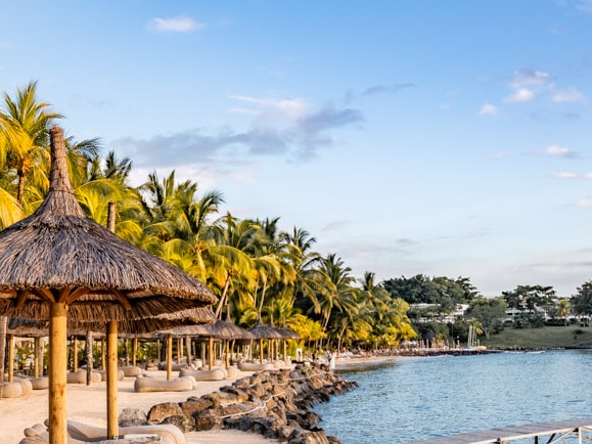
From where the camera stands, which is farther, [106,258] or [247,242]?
[247,242]

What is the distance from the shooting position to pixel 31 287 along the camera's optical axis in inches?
235

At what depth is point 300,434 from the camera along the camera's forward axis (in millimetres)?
11771

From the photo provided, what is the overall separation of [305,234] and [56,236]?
55970 mm

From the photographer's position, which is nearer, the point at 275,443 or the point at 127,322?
the point at 127,322

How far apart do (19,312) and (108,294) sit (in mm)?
962

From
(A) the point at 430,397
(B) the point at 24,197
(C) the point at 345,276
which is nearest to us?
(B) the point at 24,197

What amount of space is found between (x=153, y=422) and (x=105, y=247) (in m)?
9.42

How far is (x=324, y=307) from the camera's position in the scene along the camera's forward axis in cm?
6561

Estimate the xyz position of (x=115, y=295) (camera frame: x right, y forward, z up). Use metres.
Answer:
(-1.96, 8.04, -0.80)

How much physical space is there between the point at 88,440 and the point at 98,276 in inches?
200

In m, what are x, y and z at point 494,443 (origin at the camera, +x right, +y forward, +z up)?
(4.71, 17.68, -5.27)

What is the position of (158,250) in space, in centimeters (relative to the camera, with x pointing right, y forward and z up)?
(-591, 3216, -124)

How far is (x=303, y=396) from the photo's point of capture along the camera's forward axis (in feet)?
97.2

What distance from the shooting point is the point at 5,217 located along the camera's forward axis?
17053mm

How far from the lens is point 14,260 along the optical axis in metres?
6.16

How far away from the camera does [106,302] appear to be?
29.5 feet

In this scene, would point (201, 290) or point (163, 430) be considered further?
point (163, 430)

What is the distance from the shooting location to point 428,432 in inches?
875

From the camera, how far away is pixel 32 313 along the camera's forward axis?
8524 millimetres

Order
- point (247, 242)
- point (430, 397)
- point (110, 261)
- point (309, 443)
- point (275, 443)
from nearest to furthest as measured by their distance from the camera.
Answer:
point (110, 261)
point (309, 443)
point (275, 443)
point (430, 397)
point (247, 242)

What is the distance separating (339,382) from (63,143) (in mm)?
35920

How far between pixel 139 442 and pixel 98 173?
89.6 feet
